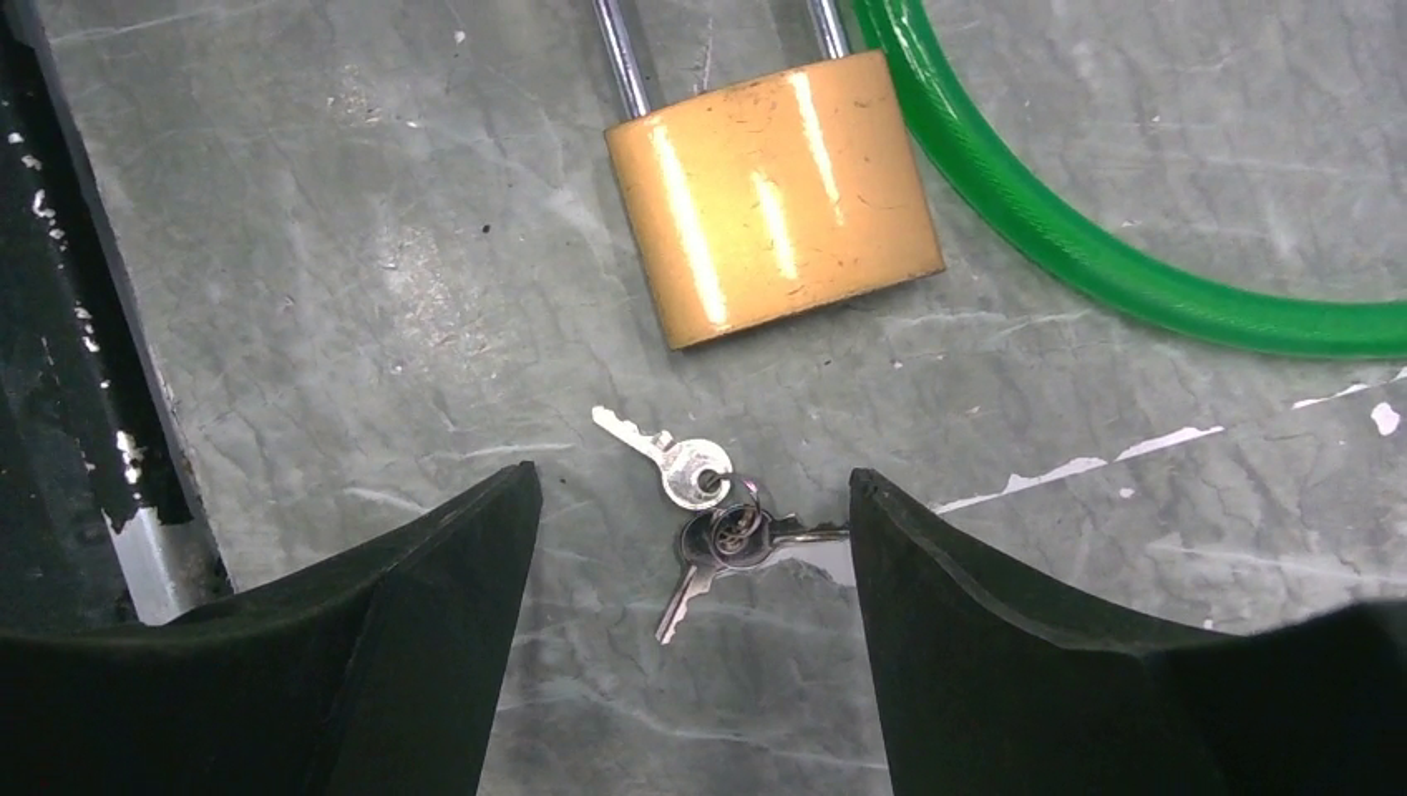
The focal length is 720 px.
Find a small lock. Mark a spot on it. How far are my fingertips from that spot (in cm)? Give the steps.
Where the fingertips would meet: at (688, 485), depth ≈ 14.9 cm
Small lock: at (774, 198), depth ≈ 13.5 cm
Ahead = object depth − fingertip depth = 13.5 − 14.9 = -1.4 cm
Right of the fingertips ≈ 1.7 cm
Down from the fingertips ≈ -5.5 cm
Straight-line distance = √(ahead² + right² + down²) = √((-1.4)² + 1.7² + (-5.5)²) = 5.9 cm
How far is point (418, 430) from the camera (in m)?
0.153
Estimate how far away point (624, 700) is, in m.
0.158
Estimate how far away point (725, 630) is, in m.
0.157
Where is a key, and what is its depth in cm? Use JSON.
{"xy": [691, 460], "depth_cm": 15.4}
